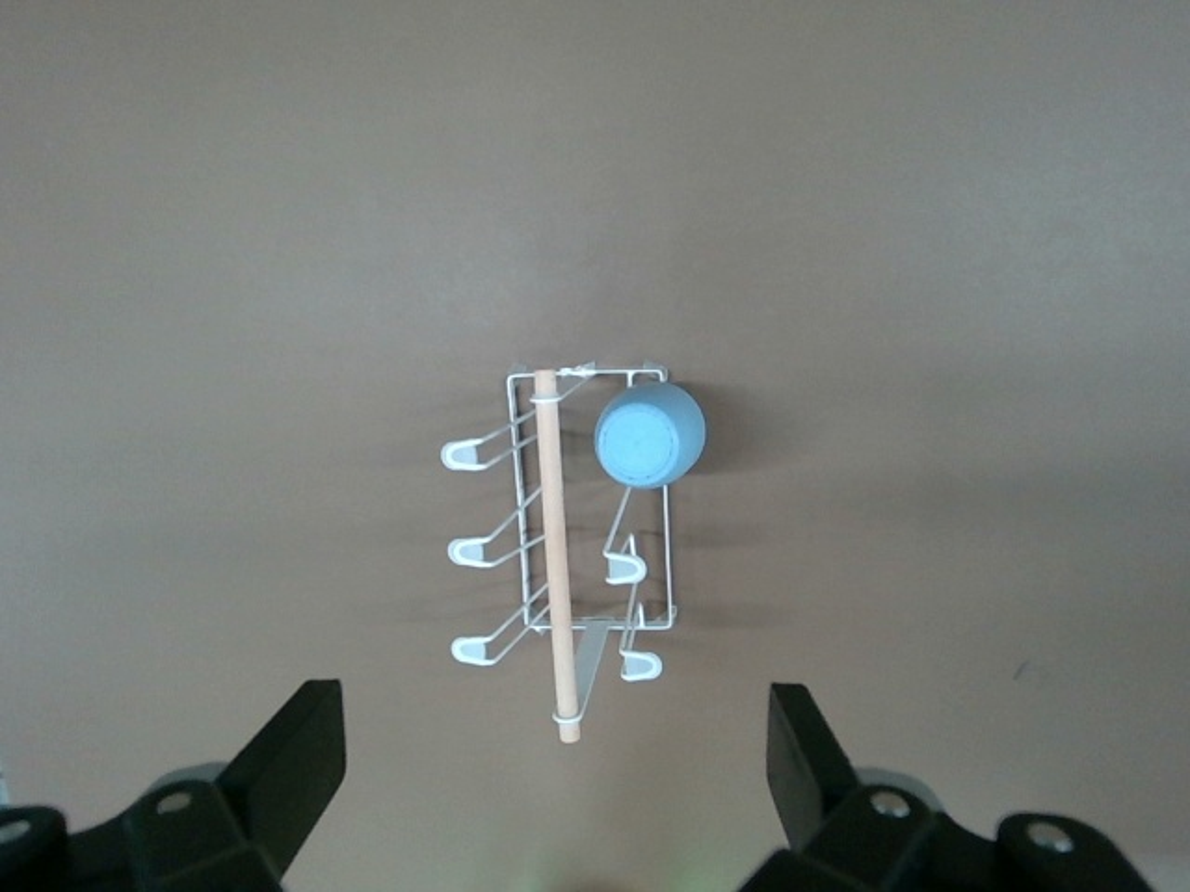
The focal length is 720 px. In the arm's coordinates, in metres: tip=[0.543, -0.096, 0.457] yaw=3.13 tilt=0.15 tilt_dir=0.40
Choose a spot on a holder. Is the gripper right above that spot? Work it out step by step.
Holder: pixel (549, 558)
Going straight down, the gripper lands at: (649, 482)
Offset right in the picture ≈ -0.063 m
Offset up in the picture ≈ -0.047 m
Picture right, in the arm's axes = (cos(yaw), sin(yaw)) = (cos(3.13), sin(3.13)) = (-1.000, 0.012)
Picture up, in the arm's axes = (-sin(yaw), cos(yaw)) = (-0.012, -1.000)
Move = offset right * picture right + offset up * picture up = -0.063 * (-1.000, 0.012) + (-0.047) * (-0.012, -1.000) = (0.064, 0.046) m
Goal = tip + move = (0.543, -0.096) + (0.064, 0.046) = (0.607, -0.050) m
Length of the move = sqrt(0.064^2 + 0.046^2) = 0.079 m
Lined up (within 0.02 m)? 0.079 >= 0.02, so no
